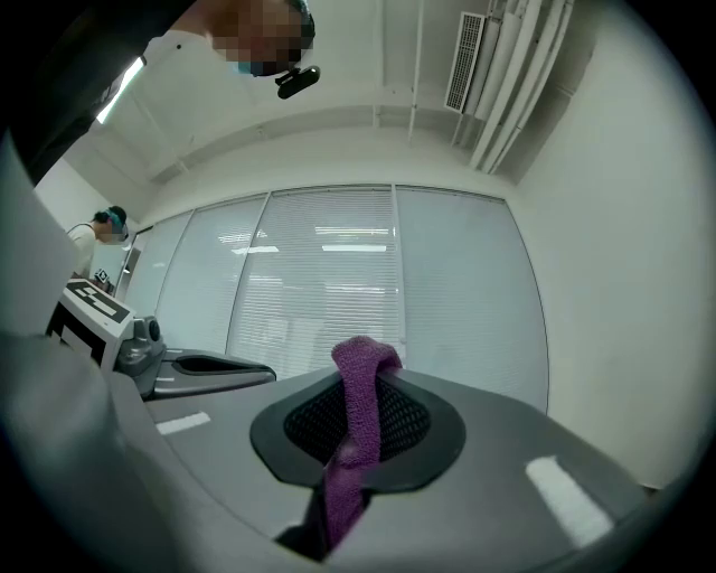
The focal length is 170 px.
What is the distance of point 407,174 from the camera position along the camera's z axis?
125.7 cm

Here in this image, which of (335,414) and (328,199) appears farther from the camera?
(328,199)

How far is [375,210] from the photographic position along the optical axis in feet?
3.85

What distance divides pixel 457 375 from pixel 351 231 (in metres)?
1.09

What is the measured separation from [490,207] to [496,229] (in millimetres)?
235

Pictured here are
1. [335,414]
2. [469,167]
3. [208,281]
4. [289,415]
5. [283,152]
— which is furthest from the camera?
[283,152]

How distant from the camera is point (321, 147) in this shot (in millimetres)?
1517

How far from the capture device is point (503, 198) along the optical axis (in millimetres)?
1095

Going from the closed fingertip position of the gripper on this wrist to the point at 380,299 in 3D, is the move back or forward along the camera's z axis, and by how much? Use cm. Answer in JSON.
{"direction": "forward", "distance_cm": 84.4}

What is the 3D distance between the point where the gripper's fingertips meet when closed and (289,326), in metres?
0.94

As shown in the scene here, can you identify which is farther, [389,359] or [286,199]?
[286,199]

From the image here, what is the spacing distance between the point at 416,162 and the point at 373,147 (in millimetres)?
488

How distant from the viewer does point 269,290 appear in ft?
3.38

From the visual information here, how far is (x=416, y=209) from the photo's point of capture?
44.95 inches

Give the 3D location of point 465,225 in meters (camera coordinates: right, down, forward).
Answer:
(0.791, -0.408, 1.056)

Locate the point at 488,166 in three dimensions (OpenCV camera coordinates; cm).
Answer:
(123.5, -108.3, 114.7)

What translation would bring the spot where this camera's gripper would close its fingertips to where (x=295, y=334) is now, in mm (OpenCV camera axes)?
(-340, 247, 818)

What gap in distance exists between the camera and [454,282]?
3.054ft

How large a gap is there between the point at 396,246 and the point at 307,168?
1.17 meters

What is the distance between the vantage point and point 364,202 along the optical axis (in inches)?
47.79

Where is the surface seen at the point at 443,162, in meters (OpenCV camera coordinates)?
(0.824, -1.123, 1.288)

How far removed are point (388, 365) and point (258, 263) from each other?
1253mm

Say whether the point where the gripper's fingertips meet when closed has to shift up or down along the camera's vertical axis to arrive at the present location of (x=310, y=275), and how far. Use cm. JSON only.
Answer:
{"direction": "up", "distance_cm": 9.3}

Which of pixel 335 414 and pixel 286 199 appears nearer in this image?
pixel 335 414

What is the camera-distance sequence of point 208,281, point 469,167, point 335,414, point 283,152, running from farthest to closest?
point 283,152 > point 469,167 > point 208,281 > point 335,414

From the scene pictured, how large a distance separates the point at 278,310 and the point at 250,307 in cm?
22.0

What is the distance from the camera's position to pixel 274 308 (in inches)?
38.90
